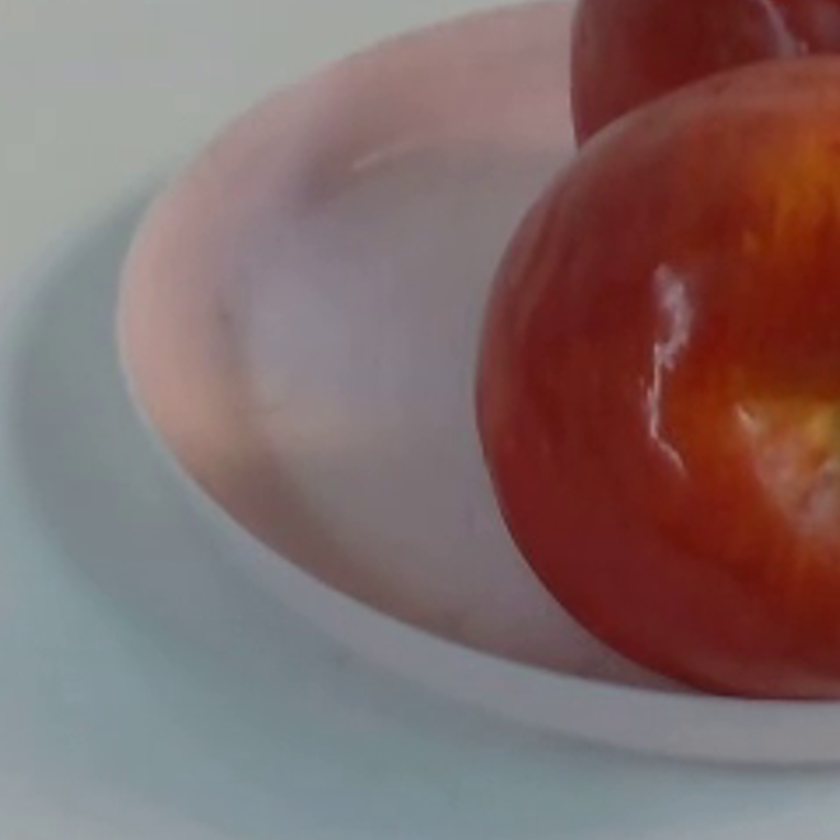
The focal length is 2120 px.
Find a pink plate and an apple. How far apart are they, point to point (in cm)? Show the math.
Pink plate: at (302, 281), depth ≈ 36.5 cm
Apple: at (824, 341), depth ≈ 24.4 cm
Gap across the image ≈ 5.7 cm
Depth gap = 36.5 - 24.4 = 12.1 cm
Straight-line distance = sqrt(gap across the image^2 + depth gap^2) = sqrt(5.7^2 + 12.1^2) = 13.4 cm
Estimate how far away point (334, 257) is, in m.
0.370
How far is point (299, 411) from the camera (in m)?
0.340
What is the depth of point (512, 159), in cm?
39.0
